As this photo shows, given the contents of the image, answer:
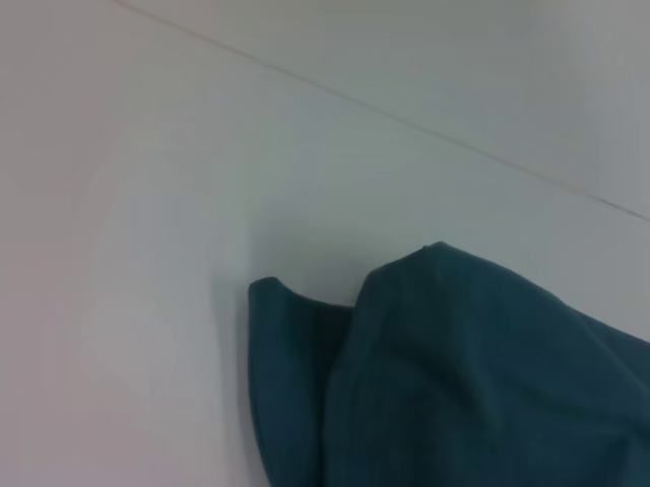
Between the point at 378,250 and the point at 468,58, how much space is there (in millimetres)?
280

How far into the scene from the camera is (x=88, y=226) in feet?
0.844

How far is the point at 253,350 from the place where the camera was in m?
0.256

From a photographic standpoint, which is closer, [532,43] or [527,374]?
[527,374]

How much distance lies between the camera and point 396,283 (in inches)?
10.47

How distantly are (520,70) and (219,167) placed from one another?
0.376 metres

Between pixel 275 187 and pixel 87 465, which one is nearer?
pixel 87 465

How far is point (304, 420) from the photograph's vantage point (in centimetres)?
25.0

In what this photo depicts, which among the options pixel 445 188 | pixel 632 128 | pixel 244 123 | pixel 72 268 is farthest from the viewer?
pixel 632 128

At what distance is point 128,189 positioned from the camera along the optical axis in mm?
279

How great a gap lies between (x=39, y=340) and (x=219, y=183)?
0.393ft

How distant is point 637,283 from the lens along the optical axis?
1.469ft

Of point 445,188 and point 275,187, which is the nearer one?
point 275,187

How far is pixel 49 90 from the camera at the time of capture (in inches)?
11.43

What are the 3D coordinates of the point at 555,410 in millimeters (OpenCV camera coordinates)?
(112, 77, 297)

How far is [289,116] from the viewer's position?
1.208 ft

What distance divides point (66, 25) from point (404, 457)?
0.880 feet

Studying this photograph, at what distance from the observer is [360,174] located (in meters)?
0.368

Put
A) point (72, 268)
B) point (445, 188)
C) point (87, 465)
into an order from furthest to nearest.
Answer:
point (445, 188)
point (72, 268)
point (87, 465)

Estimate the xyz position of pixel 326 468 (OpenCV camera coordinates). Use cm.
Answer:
(0.3, 8.7, 24.4)

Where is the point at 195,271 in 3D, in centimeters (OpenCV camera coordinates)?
(-5.4, 1.0, 27.0)

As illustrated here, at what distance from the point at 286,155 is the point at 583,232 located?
0.240 m

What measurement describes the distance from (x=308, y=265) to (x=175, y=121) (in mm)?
102
